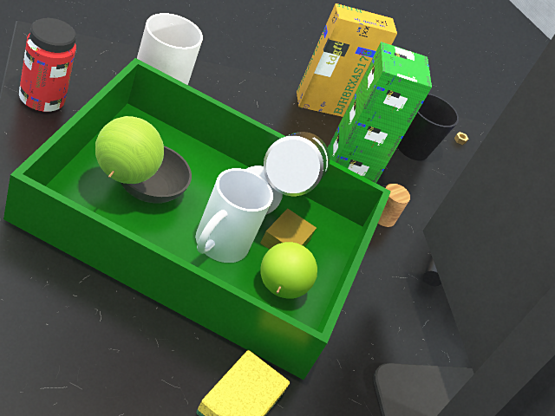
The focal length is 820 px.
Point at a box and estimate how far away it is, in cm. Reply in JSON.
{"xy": [342, 58], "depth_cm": 126.1}
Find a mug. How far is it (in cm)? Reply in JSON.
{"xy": [231, 219], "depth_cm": 98.3}
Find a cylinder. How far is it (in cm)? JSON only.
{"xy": [394, 204], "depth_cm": 115.9}
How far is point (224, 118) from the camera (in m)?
1.142
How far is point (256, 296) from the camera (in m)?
1.014
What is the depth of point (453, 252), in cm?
100.2
